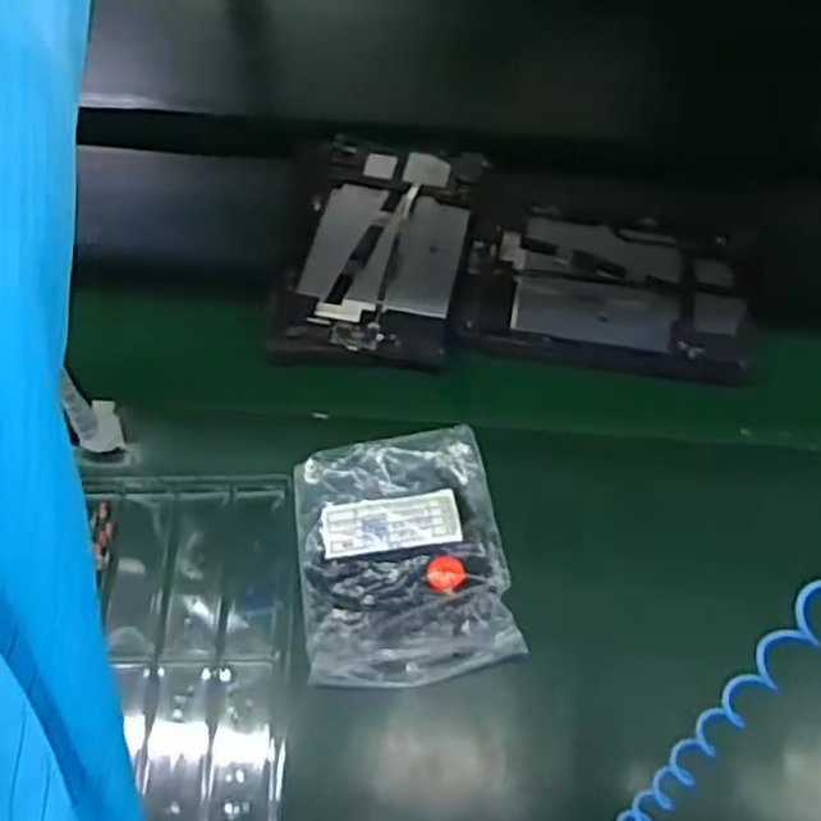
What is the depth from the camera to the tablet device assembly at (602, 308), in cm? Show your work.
Edges: (462, 276), (747, 318)
Physical span across the view ~ 24.5 cm
Apparent span = sqrt((747 - 462)**2 + (318 - 276)**2) = 288 px
Focal length ~ 800 px
Distance = focal length * physical span / apparent span = 800 * 24.5 / 288 = 68.1 cm
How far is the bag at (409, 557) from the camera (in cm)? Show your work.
Edges: (373, 440), (416, 687)
Physical span across the view ~ 17.8 cm
Apparent span = sqrt((416 - 373)**2 + (687 - 440)**2) = 251 px
Distance = focal length * physical span / apparent span = 800 * 17.8 / 251 = 56.7 cm
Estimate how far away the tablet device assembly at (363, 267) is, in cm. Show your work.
Edges: (396, 148), (347, 362)
Physical span across the view ~ 19.4 cm
Apparent span = sqrt((396 - 347)**2 + (362 - 148)**2) = 220 px
Distance = focal length * physical span / apparent span = 800 * 19.4 / 220 = 70.5 cm
